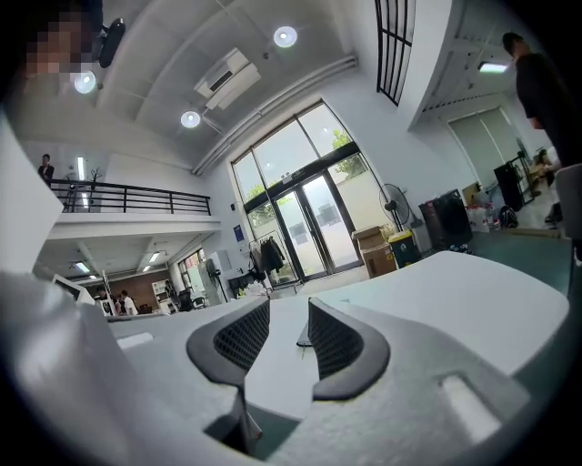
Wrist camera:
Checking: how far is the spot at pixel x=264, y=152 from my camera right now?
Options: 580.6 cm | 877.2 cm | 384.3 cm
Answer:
384.3 cm
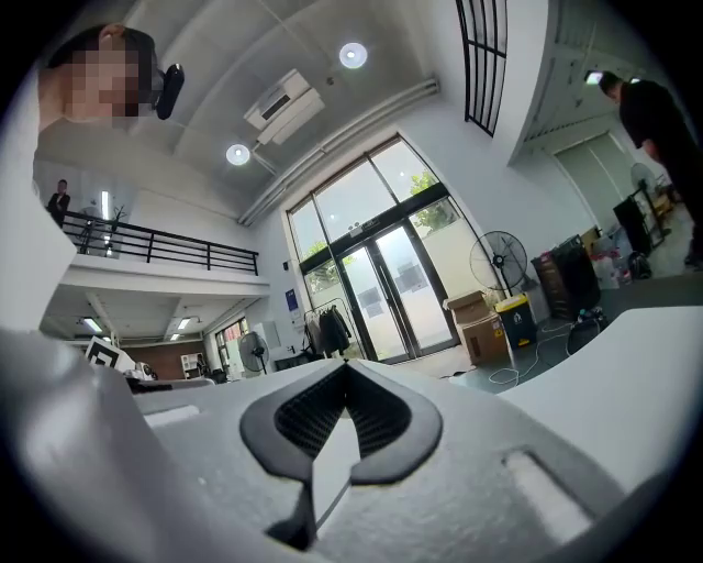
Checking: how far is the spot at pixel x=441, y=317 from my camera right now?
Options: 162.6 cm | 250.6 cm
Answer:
250.6 cm
